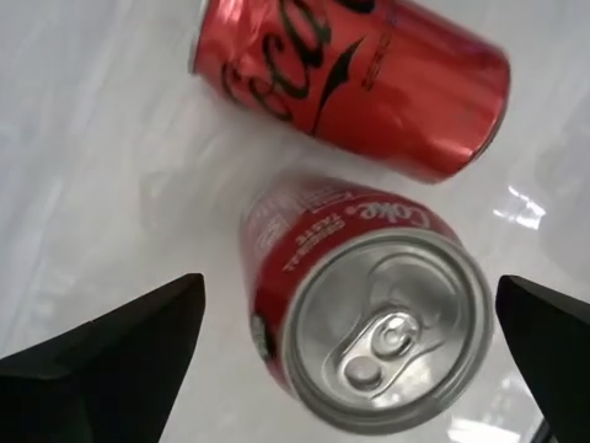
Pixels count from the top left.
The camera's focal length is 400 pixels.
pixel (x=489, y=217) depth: 23.0 centimeters
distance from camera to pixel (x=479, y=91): 14.8 centimeters
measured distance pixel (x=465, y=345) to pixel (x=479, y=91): 9.7 centimeters
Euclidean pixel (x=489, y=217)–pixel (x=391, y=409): 16.3 centimeters
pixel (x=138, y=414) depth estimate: 7.6 centimeters
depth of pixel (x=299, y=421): 23.3 centimeters
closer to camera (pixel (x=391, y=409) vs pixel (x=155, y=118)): pixel (x=391, y=409)
